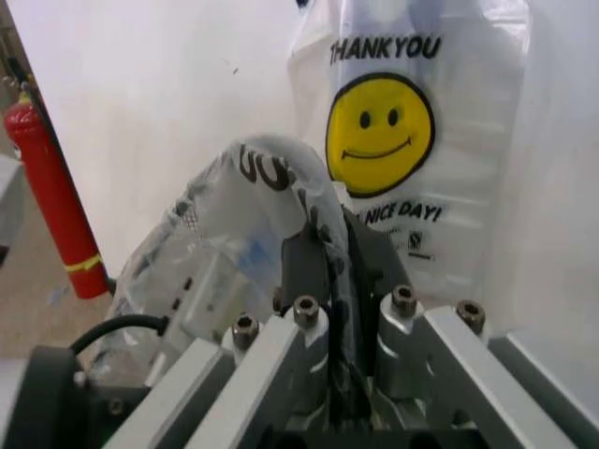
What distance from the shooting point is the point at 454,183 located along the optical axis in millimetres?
389

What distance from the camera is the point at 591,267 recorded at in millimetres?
379

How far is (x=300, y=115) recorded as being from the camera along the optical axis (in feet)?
1.446

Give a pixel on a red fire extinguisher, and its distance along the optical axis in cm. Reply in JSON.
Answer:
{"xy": [52, 188], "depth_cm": 75.5}

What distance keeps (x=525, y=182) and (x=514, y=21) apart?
15.2cm

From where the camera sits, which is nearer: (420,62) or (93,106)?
(420,62)

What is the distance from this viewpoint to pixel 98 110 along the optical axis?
0.626 metres

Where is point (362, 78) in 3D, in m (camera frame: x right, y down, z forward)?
(0.077, -0.130, 0.353)

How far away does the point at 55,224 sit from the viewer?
31.33 inches

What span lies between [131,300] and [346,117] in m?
0.269

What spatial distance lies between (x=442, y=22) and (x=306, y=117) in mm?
184

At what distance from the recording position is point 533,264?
40.4cm

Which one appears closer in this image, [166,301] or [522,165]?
[166,301]

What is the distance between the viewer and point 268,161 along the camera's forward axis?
0.132 m

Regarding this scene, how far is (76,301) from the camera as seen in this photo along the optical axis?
885 mm

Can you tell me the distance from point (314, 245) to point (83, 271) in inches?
38.56

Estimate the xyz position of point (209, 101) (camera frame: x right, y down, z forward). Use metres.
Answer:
(-0.150, -0.162, 0.520)

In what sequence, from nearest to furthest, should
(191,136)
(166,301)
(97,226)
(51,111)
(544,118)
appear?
(166,301) → (544,118) → (191,136) → (51,111) → (97,226)
